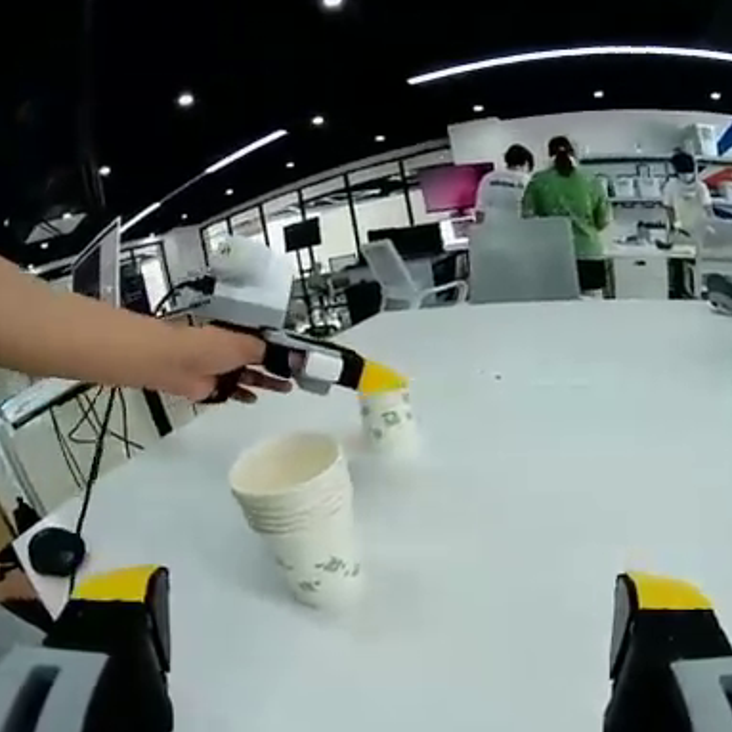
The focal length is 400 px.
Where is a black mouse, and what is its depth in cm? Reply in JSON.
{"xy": [62, 549], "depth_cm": 30.6}
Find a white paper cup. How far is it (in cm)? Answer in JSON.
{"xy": [388, 417], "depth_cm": 42.1}
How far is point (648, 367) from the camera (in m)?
0.52
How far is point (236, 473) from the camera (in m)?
0.24
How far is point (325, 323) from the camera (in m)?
5.12
